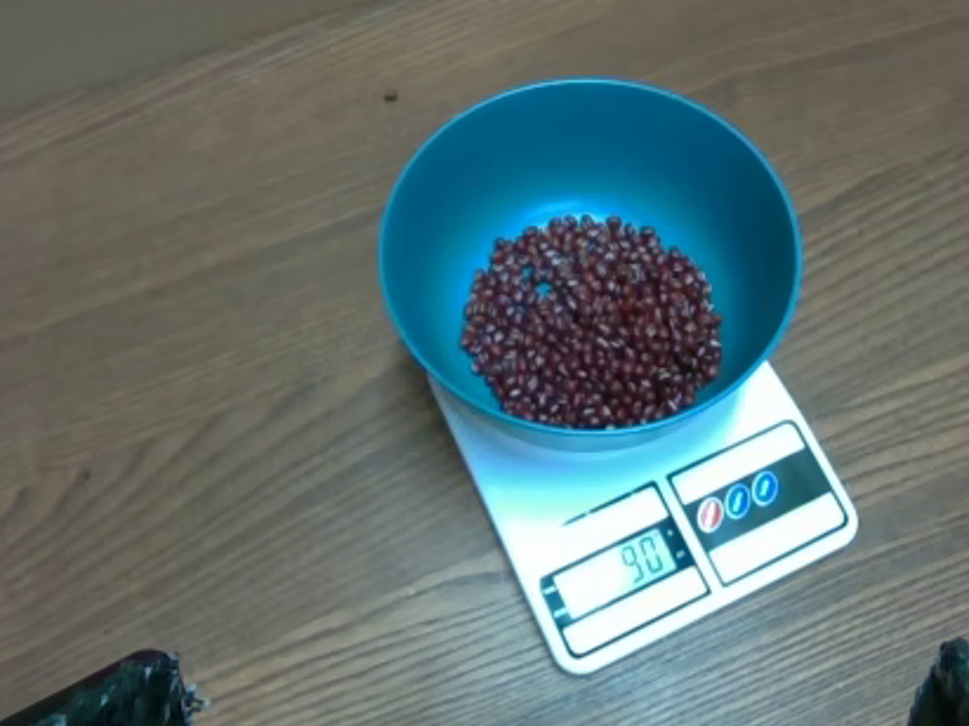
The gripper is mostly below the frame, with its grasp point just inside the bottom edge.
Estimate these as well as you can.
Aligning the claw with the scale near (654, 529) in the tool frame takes 4 cm to the right and 12 cm down.
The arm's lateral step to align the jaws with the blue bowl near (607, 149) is 2 cm to the right.
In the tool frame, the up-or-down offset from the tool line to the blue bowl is 3 cm up.
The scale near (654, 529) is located 25 cm from the end effector's fingertips.
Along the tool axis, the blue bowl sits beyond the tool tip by 31 cm.
